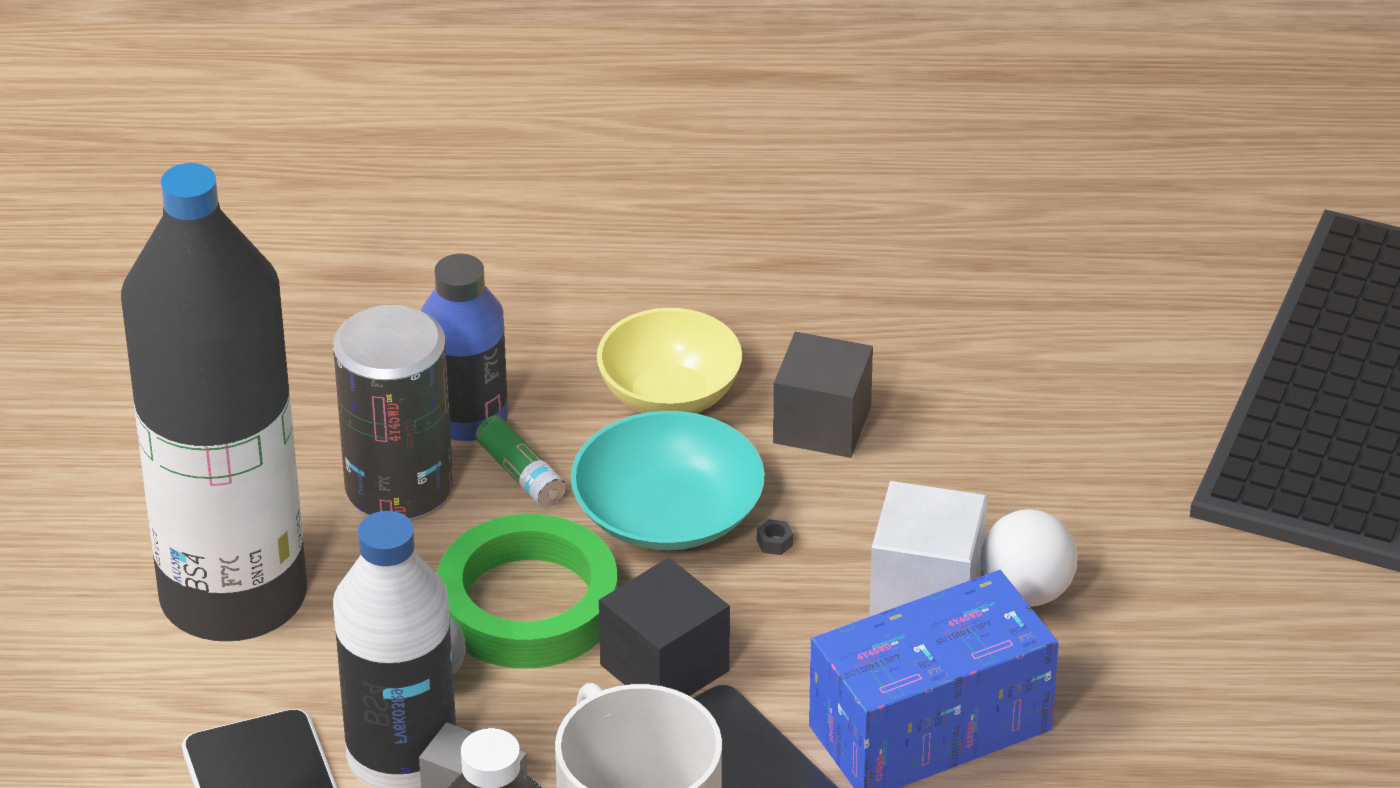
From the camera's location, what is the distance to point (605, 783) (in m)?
2.307

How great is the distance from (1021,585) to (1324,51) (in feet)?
1.990

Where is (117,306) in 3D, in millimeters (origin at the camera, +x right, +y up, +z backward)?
(-372, 56, -2668)

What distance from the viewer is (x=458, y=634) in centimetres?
239.9

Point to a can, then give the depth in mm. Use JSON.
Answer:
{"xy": [393, 411], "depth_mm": 2454}

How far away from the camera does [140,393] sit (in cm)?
233.8

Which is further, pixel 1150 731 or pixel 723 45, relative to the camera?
pixel 723 45

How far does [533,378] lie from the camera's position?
2.615 metres

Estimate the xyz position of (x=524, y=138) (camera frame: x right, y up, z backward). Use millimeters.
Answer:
(-117, 171, -2795)

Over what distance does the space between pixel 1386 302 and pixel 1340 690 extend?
1.087 feet

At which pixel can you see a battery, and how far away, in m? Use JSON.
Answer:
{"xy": [520, 461], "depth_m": 2.529}

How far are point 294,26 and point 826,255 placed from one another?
1.442ft

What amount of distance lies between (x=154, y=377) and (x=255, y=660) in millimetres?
206

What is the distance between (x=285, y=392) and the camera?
236.0cm

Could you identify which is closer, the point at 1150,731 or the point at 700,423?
the point at 1150,731

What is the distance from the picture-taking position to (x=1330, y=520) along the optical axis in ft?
8.178

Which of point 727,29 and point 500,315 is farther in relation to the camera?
point 727,29

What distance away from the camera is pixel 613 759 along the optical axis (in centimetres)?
229.8

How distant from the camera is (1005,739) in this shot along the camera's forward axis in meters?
2.371
